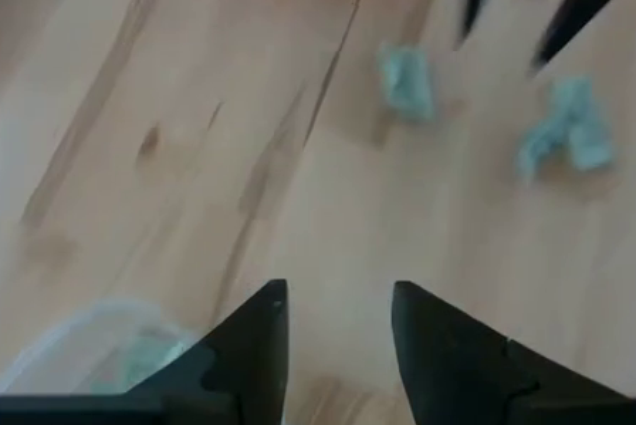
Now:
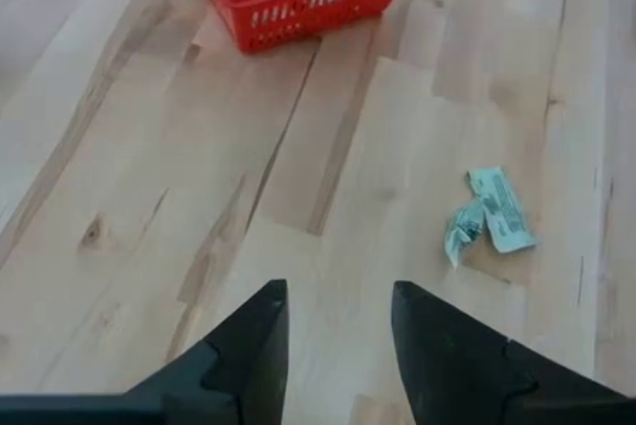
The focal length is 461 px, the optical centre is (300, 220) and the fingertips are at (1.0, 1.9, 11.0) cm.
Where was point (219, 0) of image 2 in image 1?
out of view
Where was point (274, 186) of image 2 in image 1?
[336, 94]
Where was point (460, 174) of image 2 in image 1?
[538, 82]
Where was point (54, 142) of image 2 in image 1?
[106, 51]
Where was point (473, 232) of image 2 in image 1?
[550, 145]
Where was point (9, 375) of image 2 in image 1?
[78, 282]
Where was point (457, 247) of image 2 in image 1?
[532, 160]
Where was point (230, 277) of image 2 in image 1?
[290, 191]
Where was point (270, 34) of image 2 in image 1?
out of view
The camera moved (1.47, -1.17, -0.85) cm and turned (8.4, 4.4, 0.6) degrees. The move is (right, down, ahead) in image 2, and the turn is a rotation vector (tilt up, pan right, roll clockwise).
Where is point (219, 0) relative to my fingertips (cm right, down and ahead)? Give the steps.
Same point in image 1: out of view, so can't triangulate
Depth ~ 28.8 cm
Right of the camera = (x - centre x) * depth / focal length = (219 - 300) * 28.8 / 461 = -5.1 cm
Down from the camera = (y - centre y) * depth / focal length = (0 - 220) * 28.8 / 461 = -13.7 cm
From the fingertips = (right, down, depth) - fingertips = (-5.1, -13.7, 28.8) - (1.0, 1.9, 11.0) = (-6.1, -15.6, 17.8) cm
Would closing now pinch that exact spot? no
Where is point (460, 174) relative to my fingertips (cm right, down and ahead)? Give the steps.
Same point in image 1: (538, 82)
Lens distortion: small
With the camera's turn undone = (538, 82) rotated by (-8.4, -4.4, -0.6) degrees = (487, 154)
Shift in x = 487 - 460 = 27 px
Pixels from centre = 487 - 300 = 187 px
Depth = (focal length * move right - pixels from centre * move ahead) / shift = (461 * 1.47 - 187 * (-0.85)) / 27 = (677.67 - (-158.95)) / 27 = 836.62 / 27 = 31.0 cm
Right of the camera = (x - centre x) * depth / focal length = (460 - 300) * 31.0 / 461 = 10.8 cm
Down from the camera = (y - centre y) * depth / focal length = (174 - 220) * 31.0 / 461 = -3.1 cm
From the fingertips = (right, down, depth) - fingertips = (10.8, -3.1, 31.0) - (1.0, 1.9, 11.0) = (9.8, -5.0, 20.0) cm
Would closing now pinch that exact spot? no
